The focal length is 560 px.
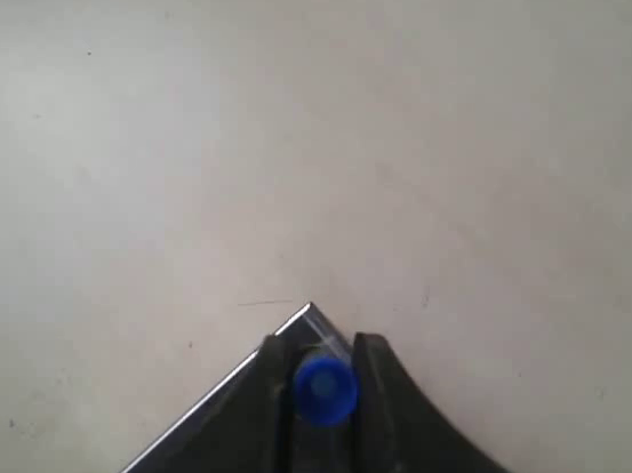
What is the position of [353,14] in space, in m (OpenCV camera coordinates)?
(0.020, -0.119, 0.301)

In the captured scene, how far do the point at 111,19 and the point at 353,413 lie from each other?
0.27 metres

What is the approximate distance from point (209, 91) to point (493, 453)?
0.718ft

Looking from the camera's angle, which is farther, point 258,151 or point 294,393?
point 258,151

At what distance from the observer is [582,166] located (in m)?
0.28

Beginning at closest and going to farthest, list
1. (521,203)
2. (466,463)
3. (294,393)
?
(466,463) < (294,393) < (521,203)

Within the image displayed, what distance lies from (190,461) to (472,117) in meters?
0.25

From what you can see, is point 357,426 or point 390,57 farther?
point 390,57

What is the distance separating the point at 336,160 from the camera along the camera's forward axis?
0.28 m

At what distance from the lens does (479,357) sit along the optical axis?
0.849 ft

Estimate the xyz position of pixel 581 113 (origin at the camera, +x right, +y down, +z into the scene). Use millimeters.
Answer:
(135, -63, 285)

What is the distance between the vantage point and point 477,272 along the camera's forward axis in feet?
0.88

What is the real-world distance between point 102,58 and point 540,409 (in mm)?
274

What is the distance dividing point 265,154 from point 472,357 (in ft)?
0.46

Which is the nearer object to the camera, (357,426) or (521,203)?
(357,426)

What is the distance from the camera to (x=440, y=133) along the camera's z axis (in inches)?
11.21

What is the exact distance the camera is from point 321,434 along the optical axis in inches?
6.57

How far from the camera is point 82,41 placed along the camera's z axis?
0.30 m

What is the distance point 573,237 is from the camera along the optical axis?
0.888 ft

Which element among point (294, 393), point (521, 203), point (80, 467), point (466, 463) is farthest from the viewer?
point (521, 203)

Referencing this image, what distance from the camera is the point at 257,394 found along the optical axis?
3.55 inches

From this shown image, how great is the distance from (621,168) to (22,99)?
302mm

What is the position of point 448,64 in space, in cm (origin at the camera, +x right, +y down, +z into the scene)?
(6.9, -9.0, 29.3)
